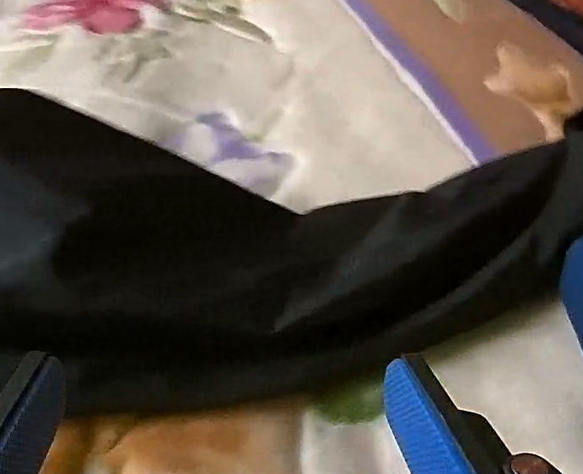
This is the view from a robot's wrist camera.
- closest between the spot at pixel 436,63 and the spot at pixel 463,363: The spot at pixel 463,363.
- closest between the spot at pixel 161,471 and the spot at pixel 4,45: The spot at pixel 161,471.
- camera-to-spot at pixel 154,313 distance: 8.0 inches.
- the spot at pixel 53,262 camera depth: 7.6 inches.
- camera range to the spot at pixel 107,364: 7.9 inches.
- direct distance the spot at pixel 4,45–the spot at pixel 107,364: 15.4 inches.
